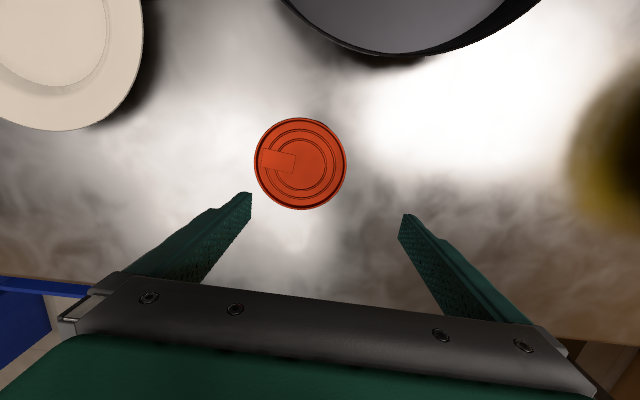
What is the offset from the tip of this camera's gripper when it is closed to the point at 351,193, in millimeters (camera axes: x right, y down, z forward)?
(34, -22, 97)

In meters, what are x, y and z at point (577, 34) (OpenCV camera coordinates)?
(0.267, -0.171, 0.249)

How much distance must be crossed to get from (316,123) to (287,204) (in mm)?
64

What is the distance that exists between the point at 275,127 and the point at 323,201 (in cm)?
6.4

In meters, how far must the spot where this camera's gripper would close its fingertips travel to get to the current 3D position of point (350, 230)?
0.12

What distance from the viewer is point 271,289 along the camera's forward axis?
35.1 centimetres

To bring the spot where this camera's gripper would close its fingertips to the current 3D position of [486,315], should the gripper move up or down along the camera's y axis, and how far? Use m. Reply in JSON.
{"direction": "down", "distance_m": 0.033}

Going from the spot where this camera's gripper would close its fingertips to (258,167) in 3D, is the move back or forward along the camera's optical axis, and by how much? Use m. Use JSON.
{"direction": "back", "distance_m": 0.029}

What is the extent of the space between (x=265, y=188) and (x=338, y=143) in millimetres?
64

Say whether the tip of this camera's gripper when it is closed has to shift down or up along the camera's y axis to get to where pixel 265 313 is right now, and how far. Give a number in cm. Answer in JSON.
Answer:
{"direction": "down", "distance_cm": 1.8}

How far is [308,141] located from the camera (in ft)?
0.56

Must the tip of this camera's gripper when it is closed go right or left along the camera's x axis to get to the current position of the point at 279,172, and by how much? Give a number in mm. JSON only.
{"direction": "left", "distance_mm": 36}

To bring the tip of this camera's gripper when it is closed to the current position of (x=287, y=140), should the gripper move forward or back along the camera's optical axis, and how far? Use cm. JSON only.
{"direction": "back", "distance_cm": 3.5}

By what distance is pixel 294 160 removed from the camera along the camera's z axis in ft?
0.57

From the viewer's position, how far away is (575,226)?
12.42 inches

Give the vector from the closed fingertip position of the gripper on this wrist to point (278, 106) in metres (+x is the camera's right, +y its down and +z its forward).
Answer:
(-0.053, -0.120, 0.066)

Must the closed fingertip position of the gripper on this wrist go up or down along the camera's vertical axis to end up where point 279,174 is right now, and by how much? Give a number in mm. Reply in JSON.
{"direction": "up", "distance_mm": 33}

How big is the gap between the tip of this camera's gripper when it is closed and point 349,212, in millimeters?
110

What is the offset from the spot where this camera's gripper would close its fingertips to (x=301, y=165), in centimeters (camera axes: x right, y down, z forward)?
(-1.9, -3.9, -3.0)

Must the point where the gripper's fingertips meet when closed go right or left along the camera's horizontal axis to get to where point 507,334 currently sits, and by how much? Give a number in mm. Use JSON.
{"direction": "right", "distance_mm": 51}
